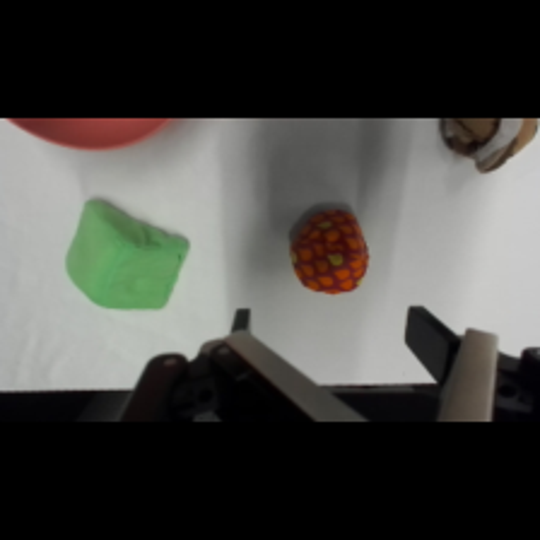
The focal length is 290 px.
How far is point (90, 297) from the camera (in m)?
0.256
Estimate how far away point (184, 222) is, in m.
0.275
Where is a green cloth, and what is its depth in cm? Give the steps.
Position in the image: (119, 261)
Edge pixels: (103, 304), (139, 225)
Apparent size = √((139 − 103)² + (304 − 225)²) = 87 px
Actual size ≈ 7.7 cm
Depth = focal length × actual size ÷ apparent size = 290 × 7.7 ÷ 87 = 25.7 cm
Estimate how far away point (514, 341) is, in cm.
32.4
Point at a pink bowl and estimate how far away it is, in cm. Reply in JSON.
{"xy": [85, 133], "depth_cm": 21.0}
